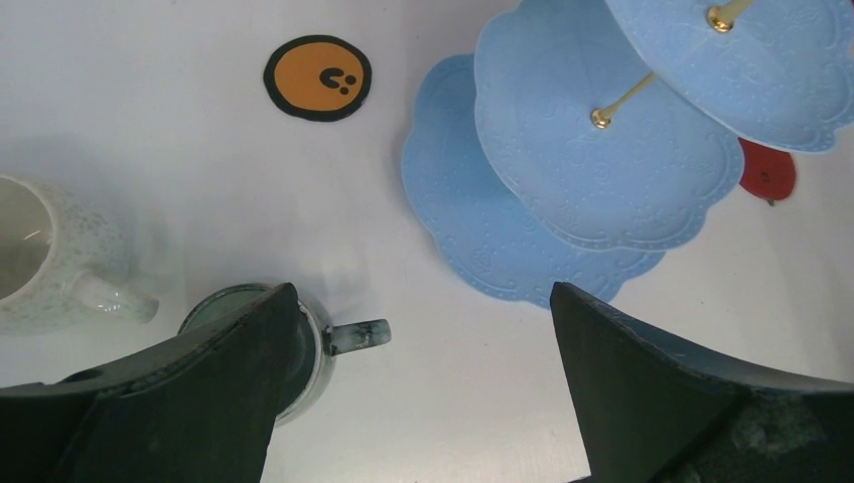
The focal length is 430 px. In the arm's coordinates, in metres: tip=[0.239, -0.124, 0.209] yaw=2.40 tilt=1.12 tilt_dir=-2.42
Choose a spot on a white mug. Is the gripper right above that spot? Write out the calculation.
White mug: at (63, 247)
Going straight down, the gripper lands at: (381, 318)
Error right in the image: about -0.175 m
Error up in the image: about 0.035 m
Image right, in the arm's axes = (cos(yaw), sin(yaw)) = (cos(2.40), sin(2.40)) = (-0.737, 0.675)
Image up, in the arm's axes = (-sin(yaw), cos(yaw)) = (-0.675, -0.737)
Move = error right * image right + error up * image up = -0.175 * (-0.737, 0.675) + 0.035 * (-0.675, -0.737) = (0.105, -0.144) m
New position = tip + move = (0.239, -0.124) + (0.105, -0.144) = (0.344, -0.268) m
Length of the move = sqrt(0.105^2 + (-0.144)^2) = 0.178 m
Lined up (within 0.02 m)? 0.178 >= 0.02, so no
